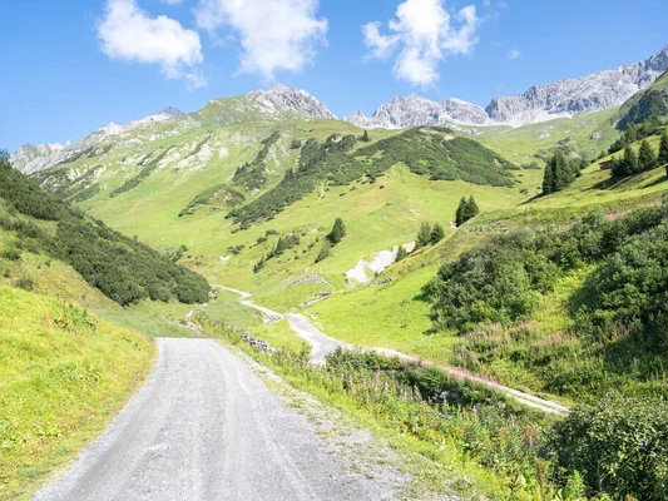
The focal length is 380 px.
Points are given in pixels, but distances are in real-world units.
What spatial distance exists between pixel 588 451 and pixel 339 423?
7064mm

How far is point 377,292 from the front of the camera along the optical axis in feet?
167

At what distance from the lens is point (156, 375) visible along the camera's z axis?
1993cm

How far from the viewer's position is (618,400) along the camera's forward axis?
9992 millimetres

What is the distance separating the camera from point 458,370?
21998 mm

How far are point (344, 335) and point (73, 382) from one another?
26.6 m

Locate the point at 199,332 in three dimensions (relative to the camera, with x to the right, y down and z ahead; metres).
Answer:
(-14.46, 8.88, 41.14)

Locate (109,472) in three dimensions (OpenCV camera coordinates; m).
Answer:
(-5.35, 5.32, 9.11)

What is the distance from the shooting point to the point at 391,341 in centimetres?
3227

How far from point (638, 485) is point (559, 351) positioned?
13.4 meters

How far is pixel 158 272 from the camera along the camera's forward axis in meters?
61.5

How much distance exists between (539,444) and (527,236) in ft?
85.8

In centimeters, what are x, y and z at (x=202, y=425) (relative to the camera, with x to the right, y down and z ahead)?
(-422, 562, 1224)

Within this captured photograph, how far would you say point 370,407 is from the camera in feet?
50.0

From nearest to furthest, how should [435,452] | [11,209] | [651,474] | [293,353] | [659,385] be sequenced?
[651,474] < [435,452] < [659,385] < [293,353] < [11,209]

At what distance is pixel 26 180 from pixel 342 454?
6790 centimetres

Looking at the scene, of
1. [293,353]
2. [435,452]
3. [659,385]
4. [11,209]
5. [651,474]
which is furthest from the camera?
[11,209]

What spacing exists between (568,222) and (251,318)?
145 ft

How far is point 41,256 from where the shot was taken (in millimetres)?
39490

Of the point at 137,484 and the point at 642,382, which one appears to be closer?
the point at 137,484

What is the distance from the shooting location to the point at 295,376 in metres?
20.7

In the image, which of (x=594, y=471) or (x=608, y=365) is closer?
(x=594, y=471)

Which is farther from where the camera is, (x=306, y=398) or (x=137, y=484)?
(x=306, y=398)
